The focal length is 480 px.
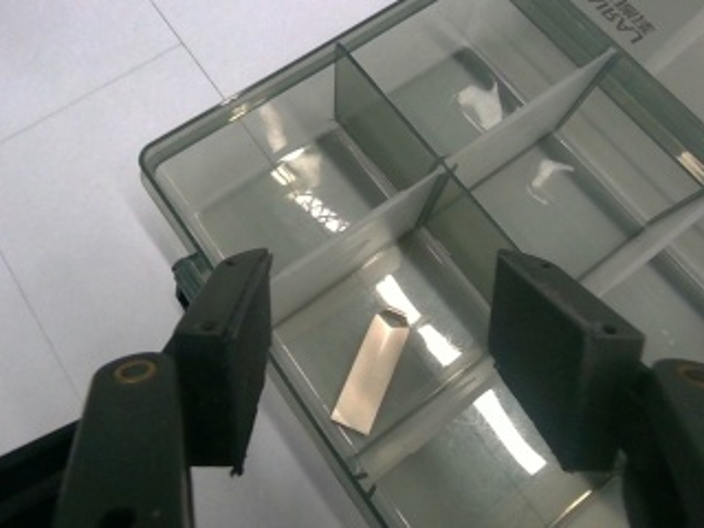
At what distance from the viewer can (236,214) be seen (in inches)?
6.29

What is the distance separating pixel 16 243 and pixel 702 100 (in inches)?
9.92

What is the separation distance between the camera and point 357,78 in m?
0.134

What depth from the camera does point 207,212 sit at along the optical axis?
159 mm

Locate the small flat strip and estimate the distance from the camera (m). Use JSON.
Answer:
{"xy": [372, 370], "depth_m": 0.142}

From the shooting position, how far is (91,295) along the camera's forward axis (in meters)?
0.151

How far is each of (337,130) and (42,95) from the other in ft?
0.360

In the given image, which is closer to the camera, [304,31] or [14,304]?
[14,304]

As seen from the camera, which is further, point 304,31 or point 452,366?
point 304,31

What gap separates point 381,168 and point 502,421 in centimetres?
8.9

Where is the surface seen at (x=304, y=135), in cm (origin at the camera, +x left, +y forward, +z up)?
(1.7, 16.7, 4.5)

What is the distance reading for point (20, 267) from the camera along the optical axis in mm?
153

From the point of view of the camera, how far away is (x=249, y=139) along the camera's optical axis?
166mm

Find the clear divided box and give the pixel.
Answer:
(203,141)

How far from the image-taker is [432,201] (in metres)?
0.138

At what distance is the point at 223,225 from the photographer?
158 millimetres

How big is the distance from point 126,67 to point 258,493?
157 millimetres

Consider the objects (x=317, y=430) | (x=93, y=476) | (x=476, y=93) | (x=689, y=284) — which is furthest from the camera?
(x=476, y=93)

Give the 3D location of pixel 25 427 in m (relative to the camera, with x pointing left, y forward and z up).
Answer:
(0.098, 0.139, -0.049)
